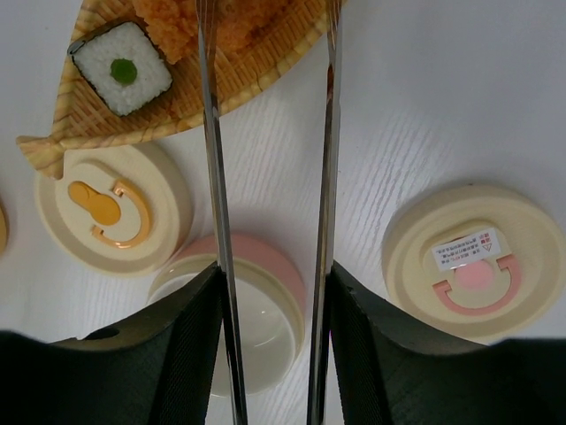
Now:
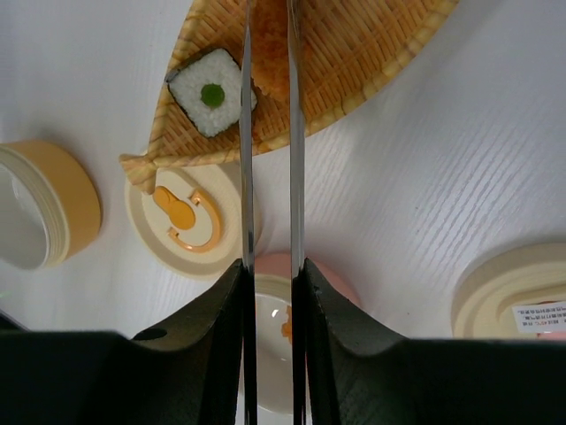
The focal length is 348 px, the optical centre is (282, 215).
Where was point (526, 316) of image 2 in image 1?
[443, 254]
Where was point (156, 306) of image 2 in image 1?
[86, 318]
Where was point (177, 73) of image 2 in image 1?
[82, 44]
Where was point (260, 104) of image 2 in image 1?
[176, 83]
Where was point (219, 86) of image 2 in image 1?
[131, 62]
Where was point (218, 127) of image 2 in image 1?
[132, 106]
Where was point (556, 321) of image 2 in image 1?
[467, 254]
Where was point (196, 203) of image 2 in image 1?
[120, 194]
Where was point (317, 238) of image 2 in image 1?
[250, 215]
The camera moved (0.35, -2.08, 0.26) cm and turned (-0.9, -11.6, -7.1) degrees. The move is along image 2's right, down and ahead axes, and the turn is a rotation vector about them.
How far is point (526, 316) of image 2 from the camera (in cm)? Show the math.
In image 1: (443, 254)
Lens distortion: small
With the camera's turn undone = (443, 254) rotated by (0.9, 11.6, 7.1) degrees = (531, 280)
Parallax in y = 280 − 316 = -36 px
Pixels from centre = 280 − 215 = 65 px
Depth = (focal length × move down − pixels from centre × move ahead) ÷ parallax = (348 × (-2.08) − 65 × 0.26) ÷ (-36) = (-723.84 − 16.9) ÷ (-36) = -740.74 ÷ (-36) = 20.6 cm
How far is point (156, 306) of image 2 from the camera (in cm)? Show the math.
In image 1: (86, 318)
Lens distortion: small
With the camera's turn undone = (86, 318) rotated by (0.9, 11.6, 7.1) degrees = (161, 285)
Parallax in y = 285 − 306 = -21 px
Pixels from centre = 285 − 215 = 70 px
Depth = (focal length × move down − pixels from centre × move ahead) ÷ parallax = (348 × (-2.08) − 70 × 0.26) ÷ (-21) = (-723.84 − 18.2) ÷ (-21) = -742.04 ÷ (-21) = 35.3 cm
